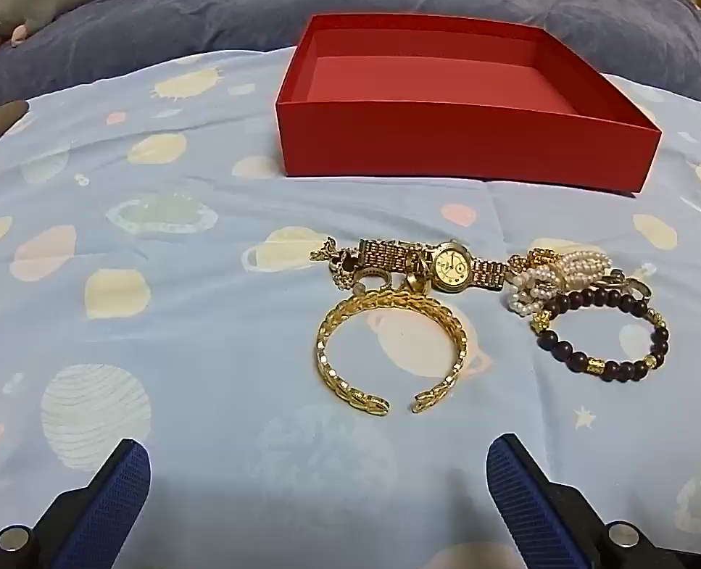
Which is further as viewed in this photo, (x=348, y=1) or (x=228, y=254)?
(x=348, y=1)

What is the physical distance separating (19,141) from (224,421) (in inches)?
15.47

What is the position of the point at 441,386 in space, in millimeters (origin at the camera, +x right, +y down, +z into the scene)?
(33, 36, 158)

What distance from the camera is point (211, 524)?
0.13 metres

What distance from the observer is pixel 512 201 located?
0.25 metres

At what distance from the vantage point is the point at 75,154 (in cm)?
30.2

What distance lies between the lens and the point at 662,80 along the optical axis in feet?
2.58

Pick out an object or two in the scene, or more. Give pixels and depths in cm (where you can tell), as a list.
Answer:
- cloth (101, 344): 17.5 cm
- gold open cuff bangle (391, 350)
- pearl bracelet (558, 275)
- gold watch (451, 265): 20.1 cm
- dark bead bracelet (599, 335)
- empty red box (464, 142): 24.4 cm

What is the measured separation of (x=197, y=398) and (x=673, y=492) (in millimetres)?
191

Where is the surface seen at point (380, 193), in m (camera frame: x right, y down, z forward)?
(0.017, -0.052, 0.250)

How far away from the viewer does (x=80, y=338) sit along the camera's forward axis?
0.583 feet

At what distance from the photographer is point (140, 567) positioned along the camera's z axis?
11.2 cm

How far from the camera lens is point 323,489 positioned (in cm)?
13.6

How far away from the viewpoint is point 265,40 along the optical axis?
31.08 inches

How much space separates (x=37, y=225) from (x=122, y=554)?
223 millimetres

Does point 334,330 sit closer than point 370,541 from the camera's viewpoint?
No

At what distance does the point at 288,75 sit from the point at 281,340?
18.1 cm

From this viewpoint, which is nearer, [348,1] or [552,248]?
[552,248]
